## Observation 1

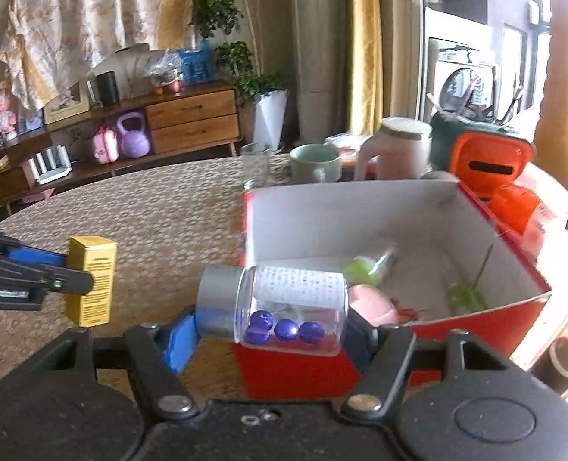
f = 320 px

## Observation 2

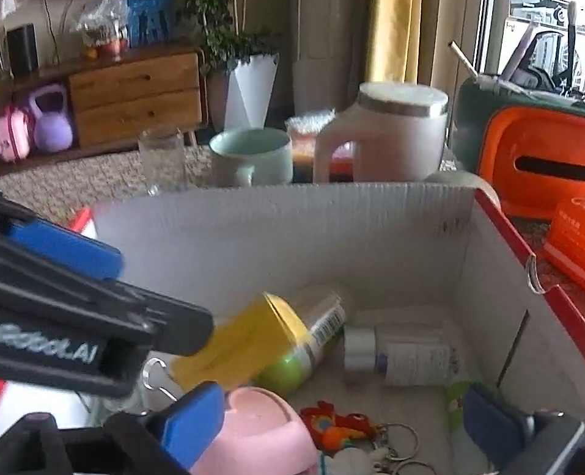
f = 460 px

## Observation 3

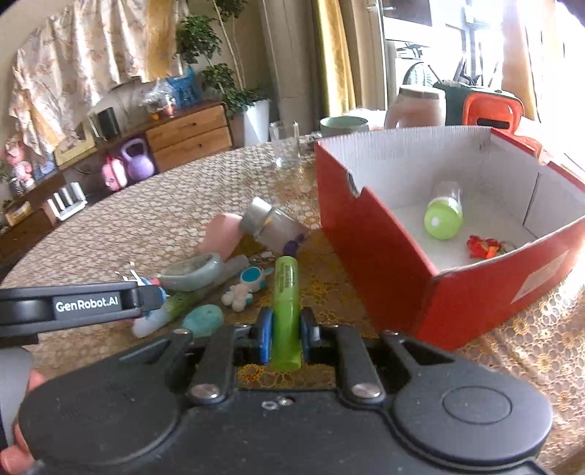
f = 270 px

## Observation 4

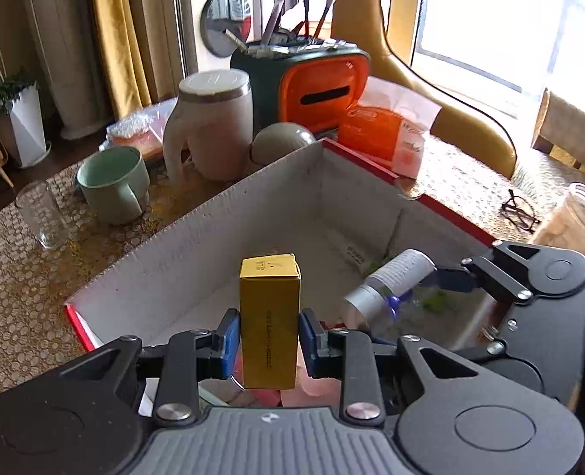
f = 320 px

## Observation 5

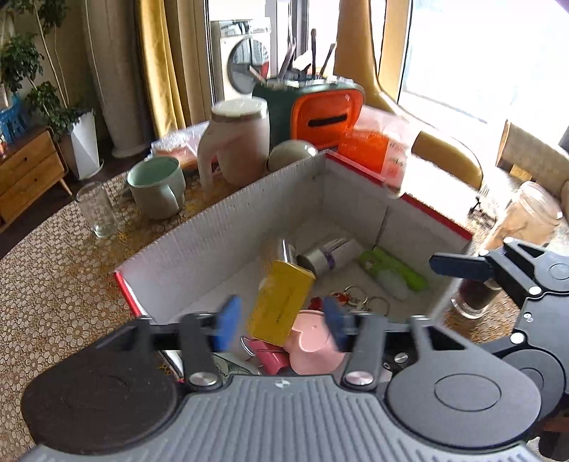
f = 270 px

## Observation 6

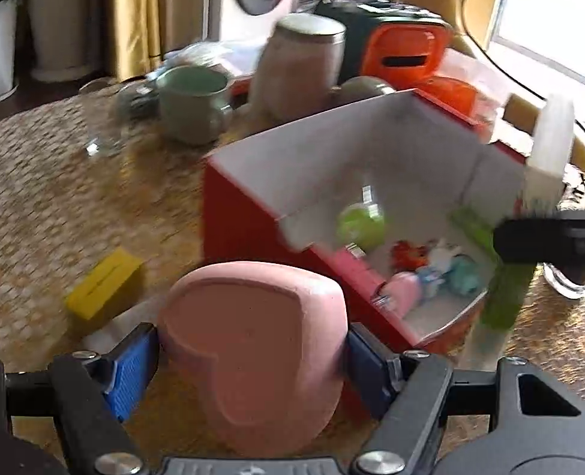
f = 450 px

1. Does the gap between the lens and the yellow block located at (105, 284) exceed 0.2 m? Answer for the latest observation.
yes
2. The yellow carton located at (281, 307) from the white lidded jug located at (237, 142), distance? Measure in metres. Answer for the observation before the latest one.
0.252 m
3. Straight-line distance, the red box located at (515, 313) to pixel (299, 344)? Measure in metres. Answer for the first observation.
0.199 m
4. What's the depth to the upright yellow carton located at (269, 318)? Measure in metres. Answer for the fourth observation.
0.147 m
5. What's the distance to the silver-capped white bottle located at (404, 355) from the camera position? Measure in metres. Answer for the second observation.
0.269 m
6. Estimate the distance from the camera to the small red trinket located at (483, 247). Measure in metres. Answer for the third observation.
0.234 m
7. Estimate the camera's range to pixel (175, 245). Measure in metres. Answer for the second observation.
0.304 m
